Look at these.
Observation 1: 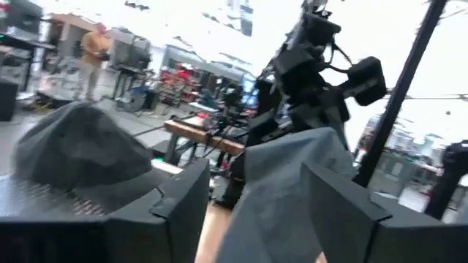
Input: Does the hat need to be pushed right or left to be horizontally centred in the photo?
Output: Right.
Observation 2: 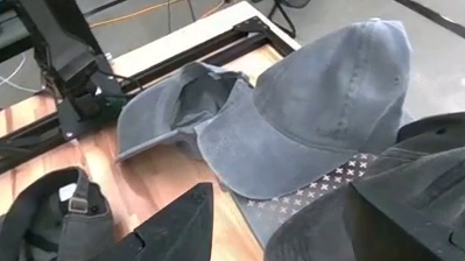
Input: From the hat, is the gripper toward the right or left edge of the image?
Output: Left.
